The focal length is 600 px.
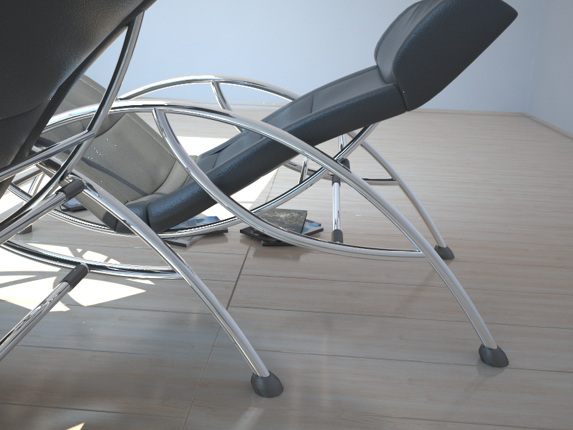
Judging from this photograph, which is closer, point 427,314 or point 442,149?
point 427,314

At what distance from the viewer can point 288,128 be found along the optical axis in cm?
155

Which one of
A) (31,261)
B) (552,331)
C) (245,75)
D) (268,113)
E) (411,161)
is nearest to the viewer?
(552,331)

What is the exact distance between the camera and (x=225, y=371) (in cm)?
156

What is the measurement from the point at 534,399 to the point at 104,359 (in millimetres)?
1094

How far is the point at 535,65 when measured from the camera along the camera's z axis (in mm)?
5958

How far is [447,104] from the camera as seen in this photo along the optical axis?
618 centimetres

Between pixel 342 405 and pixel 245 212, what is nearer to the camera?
pixel 342 405

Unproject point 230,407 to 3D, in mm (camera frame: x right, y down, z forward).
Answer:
(-132, 450, 1414)

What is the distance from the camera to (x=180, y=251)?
7.64 ft

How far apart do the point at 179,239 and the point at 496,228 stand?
141 centimetres

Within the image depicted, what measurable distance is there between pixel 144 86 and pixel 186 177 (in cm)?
43

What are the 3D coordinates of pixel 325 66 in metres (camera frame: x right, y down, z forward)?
(0.40, -1.53, 6.16)

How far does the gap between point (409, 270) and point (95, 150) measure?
118cm

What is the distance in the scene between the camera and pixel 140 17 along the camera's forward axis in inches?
46.1

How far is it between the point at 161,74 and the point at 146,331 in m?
5.00

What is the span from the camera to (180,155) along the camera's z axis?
5.02ft

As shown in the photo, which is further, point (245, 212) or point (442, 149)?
point (442, 149)

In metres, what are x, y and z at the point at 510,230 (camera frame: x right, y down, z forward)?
(1.01, 0.07, 2.71)

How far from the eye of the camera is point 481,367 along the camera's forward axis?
162 cm

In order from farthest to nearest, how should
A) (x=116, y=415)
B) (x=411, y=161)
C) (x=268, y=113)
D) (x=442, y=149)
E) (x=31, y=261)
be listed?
(x=268, y=113) → (x=442, y=149) → (x=411, y=161) → (x=31, y=261) → (x=116, y=415)

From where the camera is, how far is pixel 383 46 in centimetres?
200

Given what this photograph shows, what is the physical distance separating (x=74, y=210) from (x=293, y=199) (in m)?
1.05
